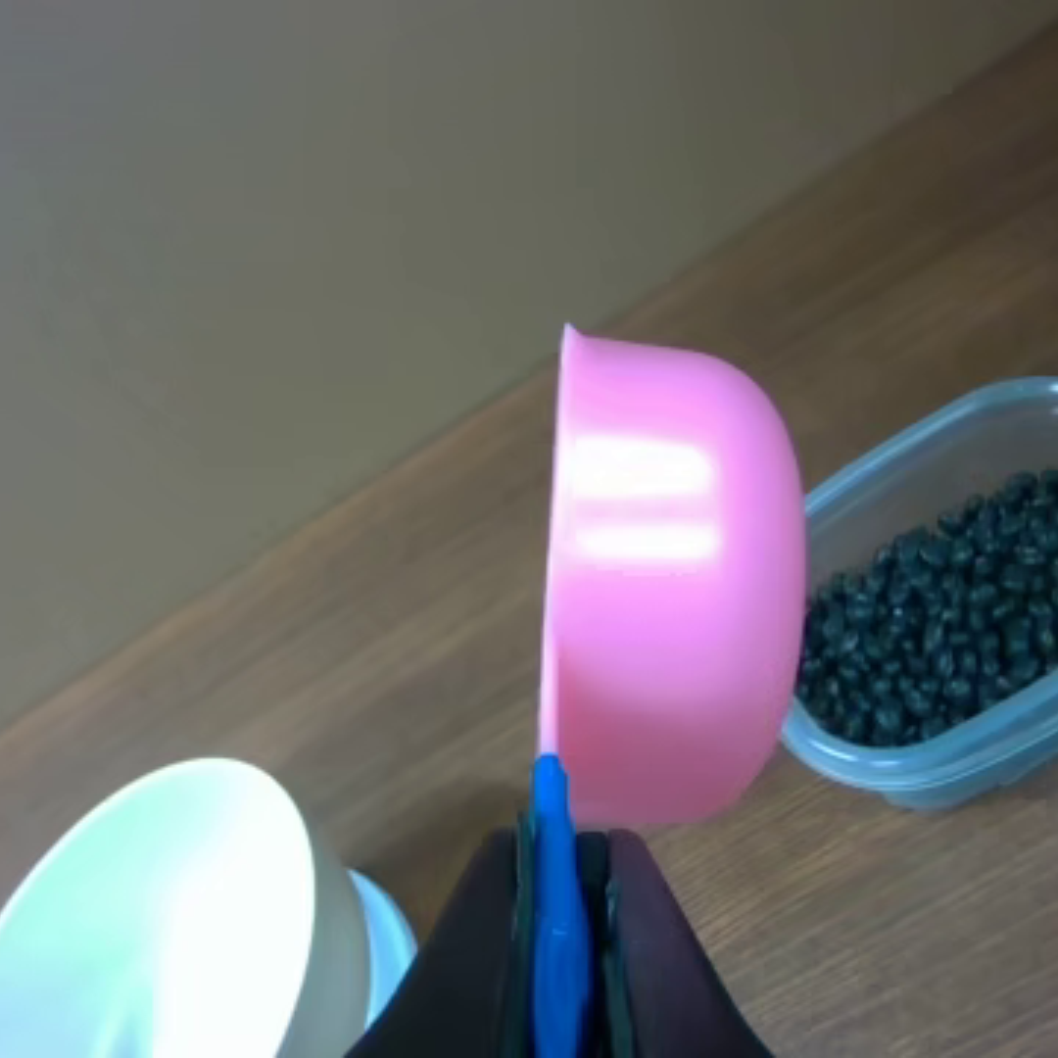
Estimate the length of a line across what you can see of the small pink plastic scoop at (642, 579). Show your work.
Real size ≈ 2.8 cm
Opposite edges: (549, 574), (804, 589)
Apparent size = √((804 - 549)² + (589 - 574)²) = 255 px
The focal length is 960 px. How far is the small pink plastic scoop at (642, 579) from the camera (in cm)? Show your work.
Distance from the camera = focal length × real size / apparent size = 960 × 2.8 / 255 = 10.5 cm
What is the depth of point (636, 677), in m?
0.10
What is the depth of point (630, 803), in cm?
10.8
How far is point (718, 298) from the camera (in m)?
0.59
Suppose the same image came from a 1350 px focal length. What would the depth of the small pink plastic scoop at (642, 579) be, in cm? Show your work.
Distance from the camera = focal length × real size / apparent size = 1350 × 2.8 / 255 = 14.8 cm
